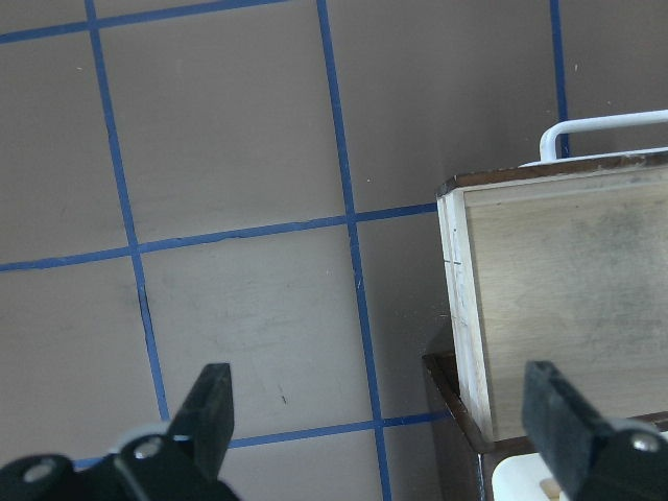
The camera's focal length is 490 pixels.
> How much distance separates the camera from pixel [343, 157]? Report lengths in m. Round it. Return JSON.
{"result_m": 0.52}
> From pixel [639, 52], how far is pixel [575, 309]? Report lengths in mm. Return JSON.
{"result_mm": 302}
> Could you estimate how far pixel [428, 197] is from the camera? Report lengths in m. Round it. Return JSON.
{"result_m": 0.53}
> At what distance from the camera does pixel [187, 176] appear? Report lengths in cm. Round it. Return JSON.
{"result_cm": 52}
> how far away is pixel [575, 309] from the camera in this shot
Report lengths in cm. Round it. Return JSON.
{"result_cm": 42}
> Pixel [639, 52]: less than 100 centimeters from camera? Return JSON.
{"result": true}
